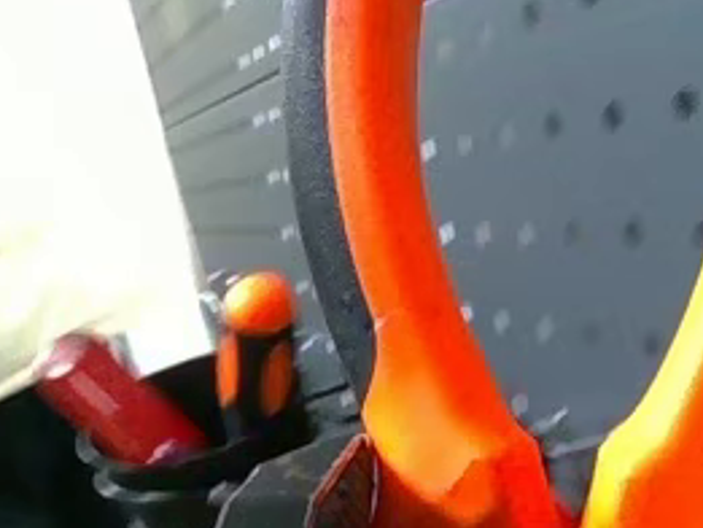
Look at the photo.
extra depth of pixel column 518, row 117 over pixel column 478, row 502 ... 18.3 cm
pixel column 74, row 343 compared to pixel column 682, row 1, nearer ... Pixel column 682, row 1
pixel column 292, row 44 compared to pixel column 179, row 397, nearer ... Pixel column 292, row 44
